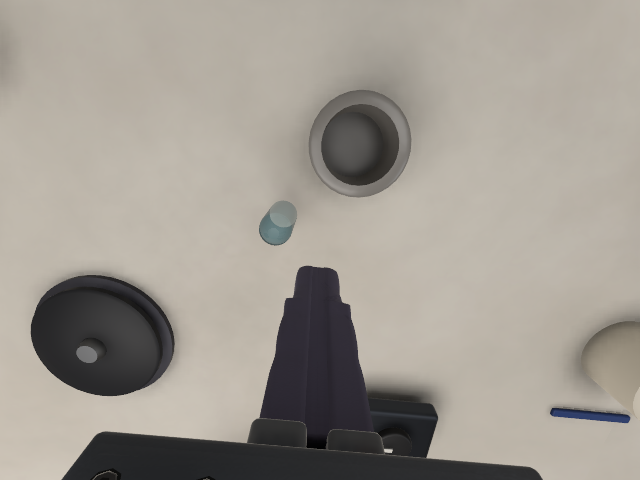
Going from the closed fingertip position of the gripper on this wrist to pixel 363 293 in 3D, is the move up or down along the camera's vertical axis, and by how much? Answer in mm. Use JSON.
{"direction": "down", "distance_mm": 54}

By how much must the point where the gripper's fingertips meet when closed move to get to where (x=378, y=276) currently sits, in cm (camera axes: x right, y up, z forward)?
(8.3, -2.9, 25.7)

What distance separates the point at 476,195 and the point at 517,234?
0.267ft

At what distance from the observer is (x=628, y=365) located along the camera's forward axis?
39.8 cm

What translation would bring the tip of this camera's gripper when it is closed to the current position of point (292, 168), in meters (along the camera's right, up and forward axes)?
(-0.032, 0.112, 0.212)

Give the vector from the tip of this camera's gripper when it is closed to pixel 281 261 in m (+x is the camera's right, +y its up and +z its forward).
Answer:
(-0.051, -0.007, 0.251)

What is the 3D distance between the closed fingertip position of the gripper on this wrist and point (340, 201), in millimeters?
238

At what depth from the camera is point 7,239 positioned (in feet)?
1.343

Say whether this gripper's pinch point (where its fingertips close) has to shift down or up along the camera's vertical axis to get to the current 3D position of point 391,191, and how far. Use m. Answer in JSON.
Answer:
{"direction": "up", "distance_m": 0.084}

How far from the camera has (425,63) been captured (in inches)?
13.50

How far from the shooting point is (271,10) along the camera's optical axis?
328 mm

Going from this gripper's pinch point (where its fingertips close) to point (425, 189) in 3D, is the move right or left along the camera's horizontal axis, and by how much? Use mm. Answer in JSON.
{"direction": "right", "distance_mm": 136}

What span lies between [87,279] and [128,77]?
0.270 meters

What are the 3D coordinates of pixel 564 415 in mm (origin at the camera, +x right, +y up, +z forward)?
(394, -283, 490)

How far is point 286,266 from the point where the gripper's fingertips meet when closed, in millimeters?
257

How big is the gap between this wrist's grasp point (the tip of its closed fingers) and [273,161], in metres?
0.248

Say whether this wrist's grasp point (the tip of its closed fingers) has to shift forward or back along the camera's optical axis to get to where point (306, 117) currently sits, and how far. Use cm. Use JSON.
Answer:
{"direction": "forward", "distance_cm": 19.4}

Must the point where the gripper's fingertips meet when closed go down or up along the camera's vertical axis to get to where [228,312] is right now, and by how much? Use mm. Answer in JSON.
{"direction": "down", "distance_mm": 83}

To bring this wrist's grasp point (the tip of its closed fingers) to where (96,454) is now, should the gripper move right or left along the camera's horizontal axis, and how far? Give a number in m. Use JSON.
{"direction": "left", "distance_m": 0.035}

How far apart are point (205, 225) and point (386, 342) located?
0.311 metres
